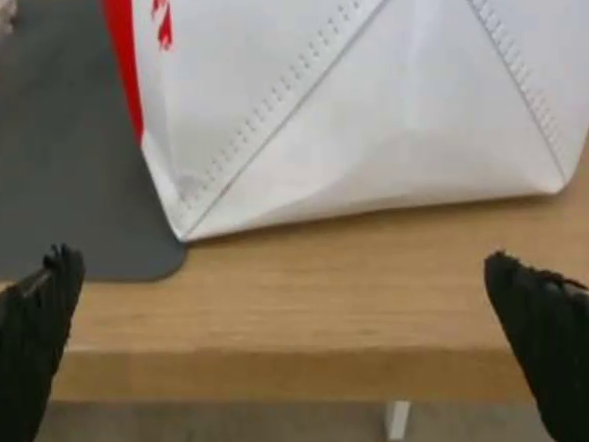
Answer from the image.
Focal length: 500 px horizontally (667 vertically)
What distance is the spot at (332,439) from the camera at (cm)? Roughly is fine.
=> 108 centimeters.
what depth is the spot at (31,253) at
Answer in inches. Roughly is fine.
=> 9 inches.
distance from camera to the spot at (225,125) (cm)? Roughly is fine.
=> 21 centimeters.
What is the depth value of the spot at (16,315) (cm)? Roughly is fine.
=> 9 centimeters.
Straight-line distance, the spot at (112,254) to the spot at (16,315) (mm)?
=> 144 millimeters.
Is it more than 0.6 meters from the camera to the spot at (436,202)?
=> No.
